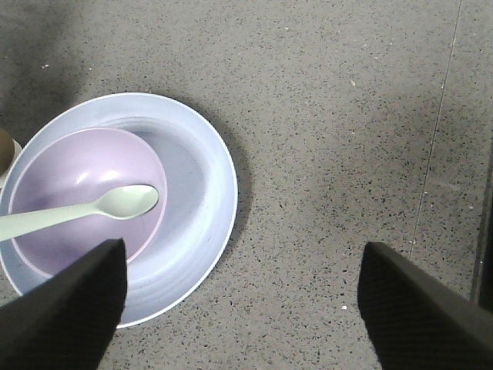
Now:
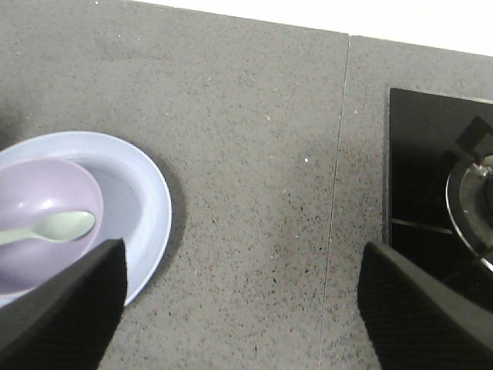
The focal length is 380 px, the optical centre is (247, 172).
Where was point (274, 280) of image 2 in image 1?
[344, 282]
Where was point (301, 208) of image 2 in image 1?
[383, 200]
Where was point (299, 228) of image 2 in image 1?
[378, 224]
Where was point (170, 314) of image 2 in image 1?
[231, 303]
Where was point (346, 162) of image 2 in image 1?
[444, 146]
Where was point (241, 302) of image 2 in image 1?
[306, 301]
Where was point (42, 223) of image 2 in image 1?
[105, 198]
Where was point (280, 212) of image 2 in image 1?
[358, 203]
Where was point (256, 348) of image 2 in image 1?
[318, 353]
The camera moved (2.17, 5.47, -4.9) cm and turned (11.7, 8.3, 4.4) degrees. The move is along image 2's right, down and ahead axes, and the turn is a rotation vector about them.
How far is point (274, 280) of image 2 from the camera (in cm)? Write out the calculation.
In image 1: (344, 282)
Lens distortion: small
Corrected for the turn = (344, 282) rotated by (-11.7, -8.3, -4.4) degrees = (304, 362)
Shift in y = 362 - 280 = 82 px
Pixels from centre = 362 - 172 = 190 px
Depth = (focal length × move down - pixels from centre × move ahead) / shift = (380 × 5.47 - 190 × (-4.9)) / 82 = (2078.6 - (-931)) / 82 = 3009.6 / 82 = 36.7 cm
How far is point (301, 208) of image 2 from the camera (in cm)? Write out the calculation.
In image 1: (383, 200)
Lens distortion: small
Corrected for the turn = (383, 200) rotated by (-11.7, -8.3, -4.4) degrees = (332, 269)
Shift in y = 269 - 208 = 61 px
Pixels from centre = 269 - 172 = 97 px
Depth = (focal length × move down - pixels from centre × move ahead) / shift = (380 × 5.47 - 97 × (-4.9)) / 61 = (2078.6 - (-475.3)) / 61 = 2553.9 / 61 = 41.9 cm
